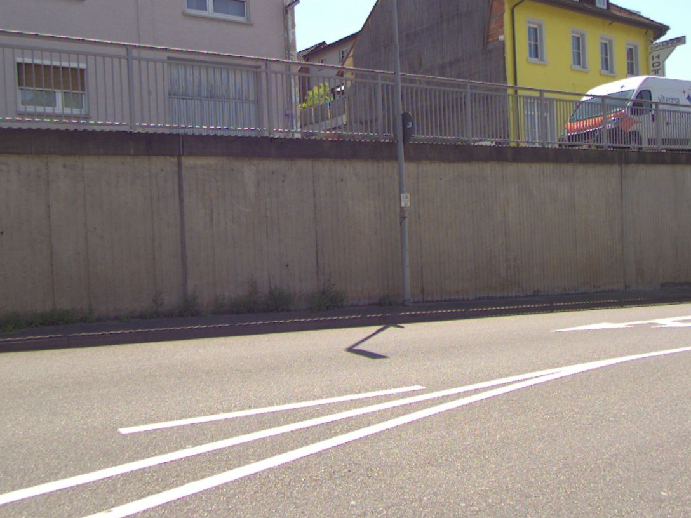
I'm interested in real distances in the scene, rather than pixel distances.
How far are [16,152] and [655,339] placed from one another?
9309 millimetres

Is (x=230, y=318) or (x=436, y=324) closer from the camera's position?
(x=230, y=318)

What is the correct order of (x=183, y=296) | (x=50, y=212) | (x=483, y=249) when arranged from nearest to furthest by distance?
(x=50, y=212) < (x=183, y=296) < (x=483, y=249)

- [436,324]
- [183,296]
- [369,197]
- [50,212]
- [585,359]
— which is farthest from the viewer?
[369,197]

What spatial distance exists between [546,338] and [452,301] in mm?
3244

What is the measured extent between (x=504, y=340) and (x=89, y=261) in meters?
5.93

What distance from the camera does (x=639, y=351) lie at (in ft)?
27.5

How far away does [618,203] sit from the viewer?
663 inches

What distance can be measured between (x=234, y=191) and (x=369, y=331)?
306 centimetres

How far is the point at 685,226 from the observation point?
61.9 ft

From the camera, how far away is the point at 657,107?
19.2m

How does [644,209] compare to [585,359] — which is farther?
[644,209]

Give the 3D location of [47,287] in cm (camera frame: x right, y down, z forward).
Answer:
(-415, 40, 832)

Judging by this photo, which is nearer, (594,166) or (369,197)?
(369,197)

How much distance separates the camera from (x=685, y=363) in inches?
307

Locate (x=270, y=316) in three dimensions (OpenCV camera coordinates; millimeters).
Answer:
(-1155, 830, 9404)

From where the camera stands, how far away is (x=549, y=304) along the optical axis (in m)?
13.3

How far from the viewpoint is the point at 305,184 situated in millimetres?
10924

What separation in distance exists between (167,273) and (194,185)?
1407 millimetres

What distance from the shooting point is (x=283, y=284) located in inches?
421

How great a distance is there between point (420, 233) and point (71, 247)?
6.77 m

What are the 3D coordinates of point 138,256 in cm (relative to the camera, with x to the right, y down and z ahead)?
(-311, -3, 912)

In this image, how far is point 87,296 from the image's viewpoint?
8673 mm
